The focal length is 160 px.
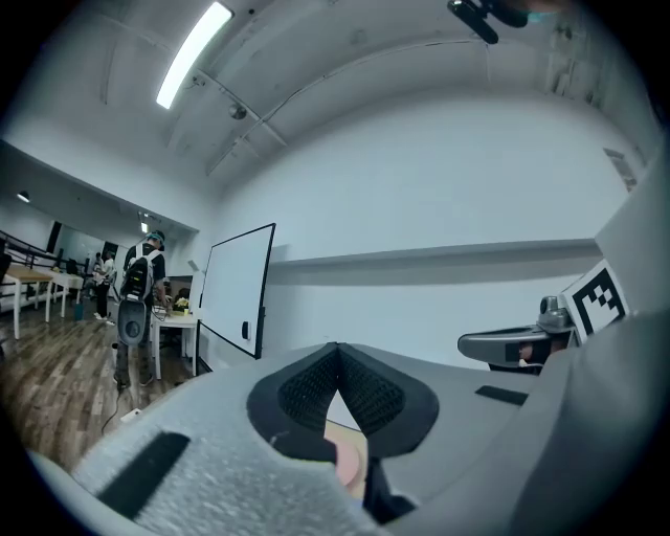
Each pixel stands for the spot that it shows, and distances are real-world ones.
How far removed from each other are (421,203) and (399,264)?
357 mm

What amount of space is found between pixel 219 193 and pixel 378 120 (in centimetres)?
277.6

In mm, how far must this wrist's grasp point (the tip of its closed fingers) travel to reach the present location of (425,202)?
872

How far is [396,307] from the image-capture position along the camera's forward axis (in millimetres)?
825

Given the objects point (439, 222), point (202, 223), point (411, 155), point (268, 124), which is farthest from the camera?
point (202, 223)

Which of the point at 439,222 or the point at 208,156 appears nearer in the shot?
the point at 439,222

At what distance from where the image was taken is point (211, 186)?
2196 millimetres

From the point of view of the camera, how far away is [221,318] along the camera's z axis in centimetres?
110.8

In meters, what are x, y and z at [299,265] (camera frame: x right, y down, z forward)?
(-0.270, -0.002, 1.197)

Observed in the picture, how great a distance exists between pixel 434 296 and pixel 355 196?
755 mm

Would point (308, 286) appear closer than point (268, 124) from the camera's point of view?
Yes

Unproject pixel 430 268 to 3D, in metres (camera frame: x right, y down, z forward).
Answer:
(0.522, 0.016, 0.785)

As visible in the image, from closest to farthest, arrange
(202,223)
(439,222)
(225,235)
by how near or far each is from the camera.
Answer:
(439,222) < (225,235) < (202,223)

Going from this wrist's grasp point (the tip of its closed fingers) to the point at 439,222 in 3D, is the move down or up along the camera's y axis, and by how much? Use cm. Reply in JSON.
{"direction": "up", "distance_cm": 26.6}

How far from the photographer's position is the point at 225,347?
1490 mm

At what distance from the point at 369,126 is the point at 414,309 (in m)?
1.491

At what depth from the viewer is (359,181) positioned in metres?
0.973

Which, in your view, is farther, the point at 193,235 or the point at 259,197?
the point at 193,235

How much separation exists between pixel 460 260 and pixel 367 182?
71.7cm

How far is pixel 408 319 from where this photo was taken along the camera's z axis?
2.544 ft

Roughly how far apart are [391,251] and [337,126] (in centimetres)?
147.9

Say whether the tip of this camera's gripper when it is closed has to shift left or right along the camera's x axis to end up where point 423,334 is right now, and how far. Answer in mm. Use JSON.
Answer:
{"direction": "right", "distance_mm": 451}

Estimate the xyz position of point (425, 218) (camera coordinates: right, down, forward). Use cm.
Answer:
(45.7, -24.0, 71.8)

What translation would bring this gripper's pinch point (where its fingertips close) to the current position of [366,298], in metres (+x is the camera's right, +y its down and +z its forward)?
(0.182, 0.145, 0.808)

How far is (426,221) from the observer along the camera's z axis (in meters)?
0.711

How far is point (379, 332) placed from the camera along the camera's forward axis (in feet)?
2.726

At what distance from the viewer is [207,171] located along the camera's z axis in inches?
81.15
